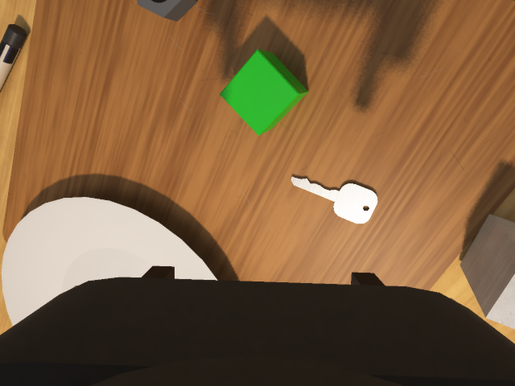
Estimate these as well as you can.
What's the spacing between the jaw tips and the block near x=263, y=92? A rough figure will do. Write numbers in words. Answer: ten centimetres
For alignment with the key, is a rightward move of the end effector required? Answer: yes
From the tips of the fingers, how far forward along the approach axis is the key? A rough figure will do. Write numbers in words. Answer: nine centimetres
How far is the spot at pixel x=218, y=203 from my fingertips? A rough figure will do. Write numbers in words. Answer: twelve centimetres
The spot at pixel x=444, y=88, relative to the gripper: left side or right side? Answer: right
